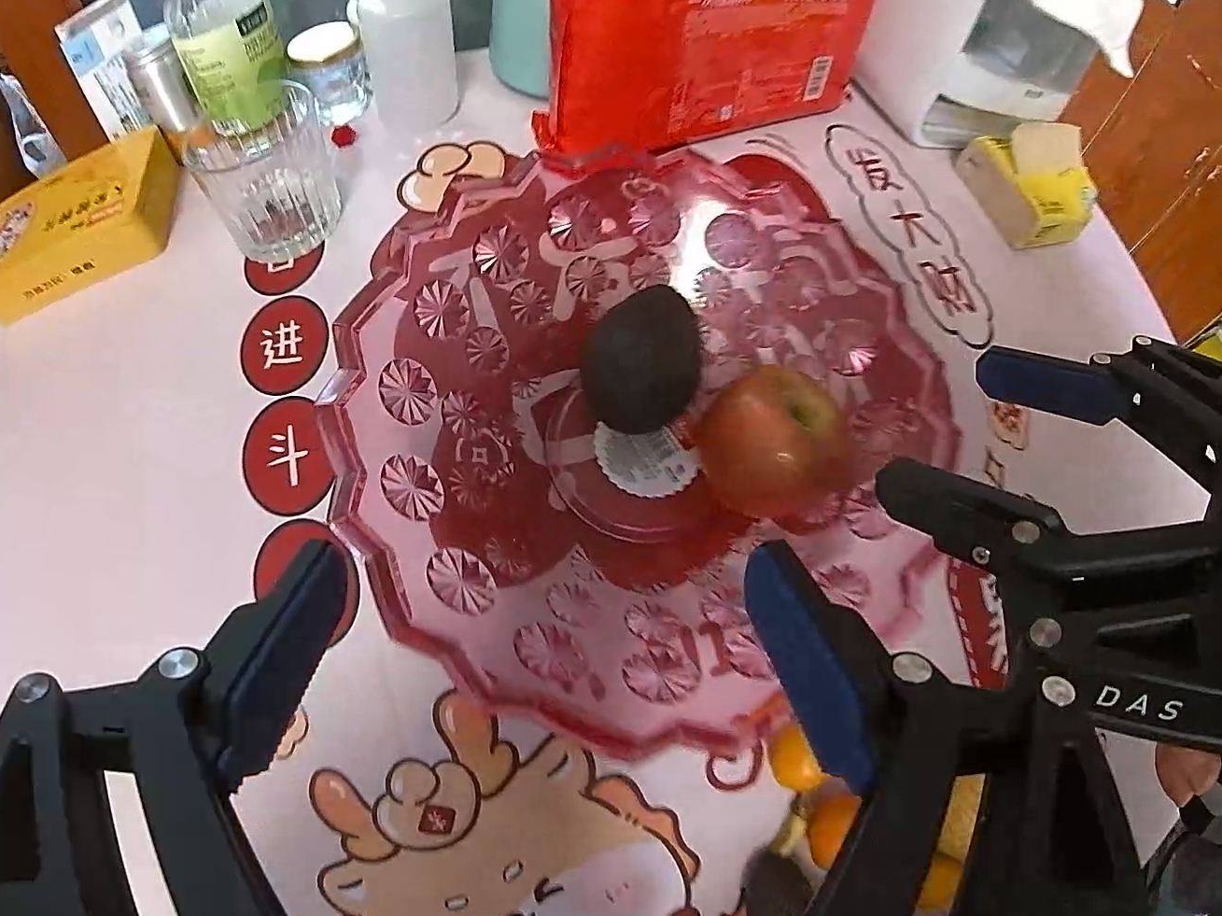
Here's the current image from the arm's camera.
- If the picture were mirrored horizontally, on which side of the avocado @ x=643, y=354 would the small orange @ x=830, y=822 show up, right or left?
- left
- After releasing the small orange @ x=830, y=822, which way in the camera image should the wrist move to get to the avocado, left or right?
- left
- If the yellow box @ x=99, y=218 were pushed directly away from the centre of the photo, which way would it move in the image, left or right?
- left
